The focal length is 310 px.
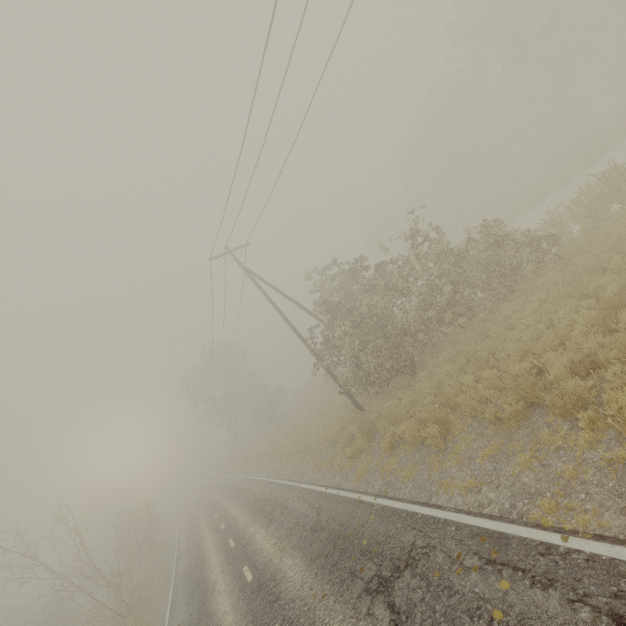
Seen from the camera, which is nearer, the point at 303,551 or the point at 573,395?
the point at 573,395

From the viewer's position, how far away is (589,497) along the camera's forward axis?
4629 mm

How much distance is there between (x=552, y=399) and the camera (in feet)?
22.0

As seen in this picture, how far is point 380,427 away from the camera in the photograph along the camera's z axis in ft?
39.1

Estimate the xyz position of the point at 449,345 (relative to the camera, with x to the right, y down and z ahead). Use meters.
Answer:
(6.65, 1.60, 15.27)

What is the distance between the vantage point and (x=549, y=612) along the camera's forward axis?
12.1 ft

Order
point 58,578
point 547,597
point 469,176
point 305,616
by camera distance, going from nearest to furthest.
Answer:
point 547,597 < point 305,616 < point 58,578 < point 469,176

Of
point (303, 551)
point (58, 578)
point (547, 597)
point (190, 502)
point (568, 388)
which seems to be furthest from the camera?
point (190, 502)

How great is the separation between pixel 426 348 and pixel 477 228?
20.5ft

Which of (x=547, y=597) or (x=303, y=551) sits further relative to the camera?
(x=303, y=551)

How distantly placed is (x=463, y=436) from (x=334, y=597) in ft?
15.5

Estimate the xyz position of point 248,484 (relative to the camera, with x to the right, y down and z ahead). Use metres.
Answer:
(-4.94, 13.23, 24.12)

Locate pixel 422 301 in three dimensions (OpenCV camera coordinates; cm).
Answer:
(503, -52, 1442)

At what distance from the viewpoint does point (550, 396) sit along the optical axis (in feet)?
22.0

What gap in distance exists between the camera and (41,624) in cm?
2712

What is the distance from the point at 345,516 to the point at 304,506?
3.60m

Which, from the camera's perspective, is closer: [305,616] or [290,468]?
[305,616]

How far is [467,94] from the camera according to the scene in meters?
33.2
